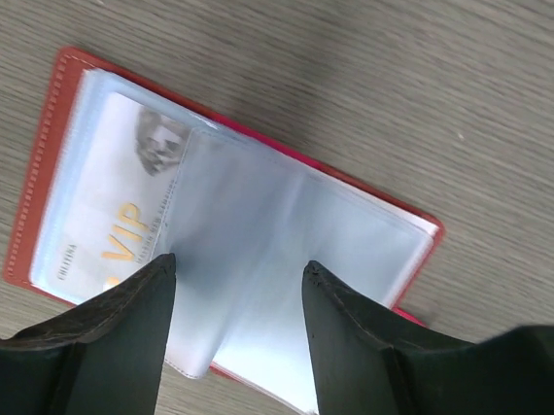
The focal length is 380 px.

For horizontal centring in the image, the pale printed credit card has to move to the right.
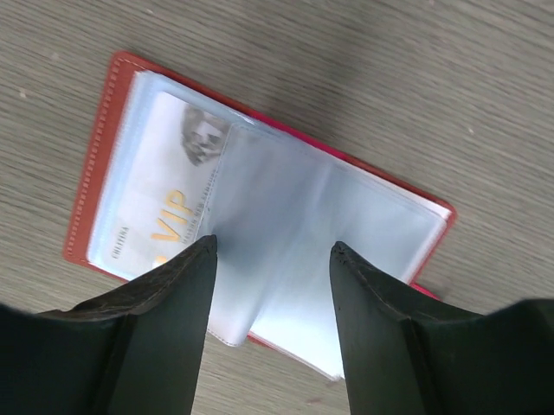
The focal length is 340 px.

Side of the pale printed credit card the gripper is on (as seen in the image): right
